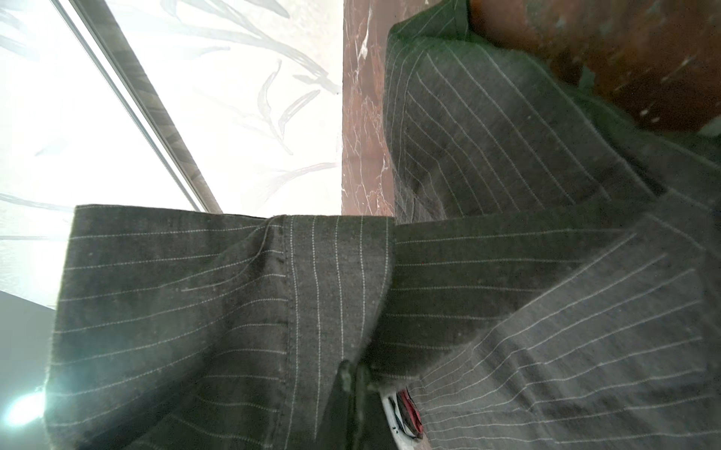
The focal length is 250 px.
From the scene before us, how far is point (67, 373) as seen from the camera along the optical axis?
9.9cm

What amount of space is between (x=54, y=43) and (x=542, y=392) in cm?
71.3

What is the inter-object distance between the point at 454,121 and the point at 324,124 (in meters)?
0.503

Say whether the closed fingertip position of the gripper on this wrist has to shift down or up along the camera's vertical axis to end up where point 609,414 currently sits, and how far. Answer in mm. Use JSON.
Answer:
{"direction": "down", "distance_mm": 56}

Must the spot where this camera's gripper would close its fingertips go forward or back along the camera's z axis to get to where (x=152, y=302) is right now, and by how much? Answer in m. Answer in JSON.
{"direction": "forward", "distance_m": 0.017}

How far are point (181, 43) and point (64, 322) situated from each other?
0.484m

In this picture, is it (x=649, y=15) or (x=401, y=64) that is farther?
(x=401, y=64)

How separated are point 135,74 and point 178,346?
522mm

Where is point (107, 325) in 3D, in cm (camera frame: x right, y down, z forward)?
(-10.1, 3.8, 10.5)

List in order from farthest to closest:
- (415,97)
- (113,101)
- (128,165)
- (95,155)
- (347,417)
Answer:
1. (128,165)
2. (95,155)
3. (113,101)
4. (415,97)
5. (347,417)

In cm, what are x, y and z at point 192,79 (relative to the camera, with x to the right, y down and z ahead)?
(-29.0, -25.3, 46.5)

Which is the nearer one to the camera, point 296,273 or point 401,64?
point 296,273

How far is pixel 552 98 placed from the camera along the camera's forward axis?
0.393 feet

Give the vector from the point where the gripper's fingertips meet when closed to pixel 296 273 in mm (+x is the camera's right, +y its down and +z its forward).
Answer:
(-23, -31, 17)

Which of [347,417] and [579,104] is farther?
[579,104]

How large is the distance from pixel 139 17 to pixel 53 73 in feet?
0.536

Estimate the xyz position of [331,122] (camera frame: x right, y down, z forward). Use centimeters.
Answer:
(-4.9, -24.0, 62.3)

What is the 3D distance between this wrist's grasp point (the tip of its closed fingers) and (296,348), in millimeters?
28

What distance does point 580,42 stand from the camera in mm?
132

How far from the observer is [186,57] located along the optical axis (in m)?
0.437

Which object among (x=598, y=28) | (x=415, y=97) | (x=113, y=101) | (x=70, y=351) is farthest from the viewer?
(x=113, y=101)

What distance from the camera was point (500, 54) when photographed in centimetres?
13.7

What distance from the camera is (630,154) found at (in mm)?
102

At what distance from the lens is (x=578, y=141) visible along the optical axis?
0.379ft

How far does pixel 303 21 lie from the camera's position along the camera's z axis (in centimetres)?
45.1

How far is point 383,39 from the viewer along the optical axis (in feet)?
1.059

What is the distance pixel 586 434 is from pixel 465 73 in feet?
0.755
